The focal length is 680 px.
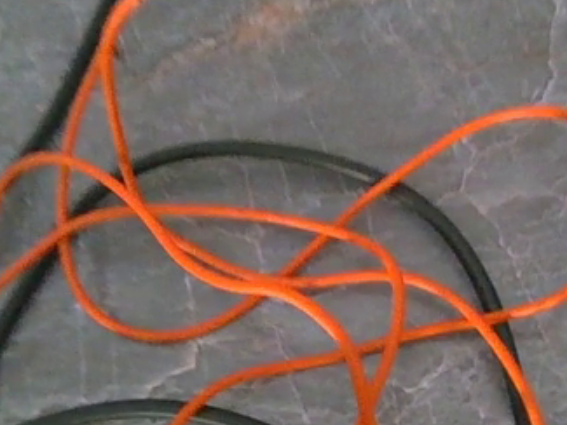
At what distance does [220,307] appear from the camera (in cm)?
12.9

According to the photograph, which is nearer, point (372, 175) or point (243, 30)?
point (372, 175)

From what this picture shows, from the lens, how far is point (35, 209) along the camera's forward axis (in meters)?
0.145

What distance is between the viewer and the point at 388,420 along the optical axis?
115 millimetres

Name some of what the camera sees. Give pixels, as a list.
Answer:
- thin black cable (250, 148)
- thin orange-red cable (320, 281)

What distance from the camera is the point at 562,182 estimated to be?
125 millimetres

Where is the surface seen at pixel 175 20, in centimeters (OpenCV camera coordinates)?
(-2.4, -4.3, 15.7)

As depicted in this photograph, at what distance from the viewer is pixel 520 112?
123 millimetres

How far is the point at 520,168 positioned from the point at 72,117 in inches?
3.68

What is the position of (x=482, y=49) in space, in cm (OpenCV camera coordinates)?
(4.1, -3.4, 13.9)

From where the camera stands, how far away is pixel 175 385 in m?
0.125

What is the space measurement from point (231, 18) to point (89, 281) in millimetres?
65

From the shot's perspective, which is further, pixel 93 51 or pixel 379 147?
pixel 93 51

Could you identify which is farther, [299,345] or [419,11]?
[419,11]

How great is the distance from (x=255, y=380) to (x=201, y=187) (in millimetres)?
41

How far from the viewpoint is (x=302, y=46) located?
5.83 inches

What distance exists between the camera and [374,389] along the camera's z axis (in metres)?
0.116
